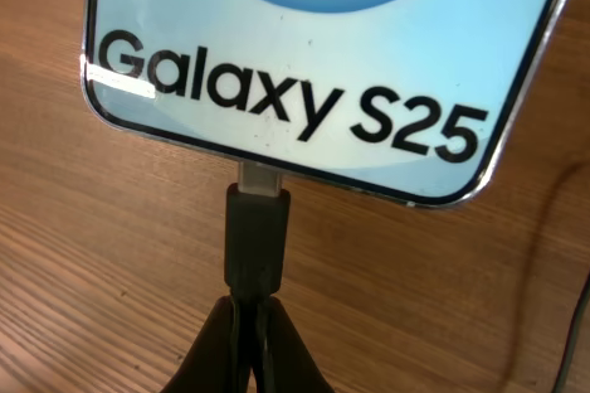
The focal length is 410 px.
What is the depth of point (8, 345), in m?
0.321
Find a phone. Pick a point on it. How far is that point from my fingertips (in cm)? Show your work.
Where the fingertips would meet: at (249, 316), depth ~ 9.5 cm
Phone: at (327, 59), depth ~ 6.5 cm
Forward = object depth - fingertip depth = 6.5 - 9.5 = -3.0 cm
Right of the fingertips ~ 1.3 cm
Down from the fingertips ~ -5.2 cm
Distance = sqrt(forward**2 + right**2 + down**2) = sqrt((-3.0)**2 + 1.3**2 + (-5.2)**2) = 6.1 cm
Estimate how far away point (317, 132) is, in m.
0.068
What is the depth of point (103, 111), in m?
0.074
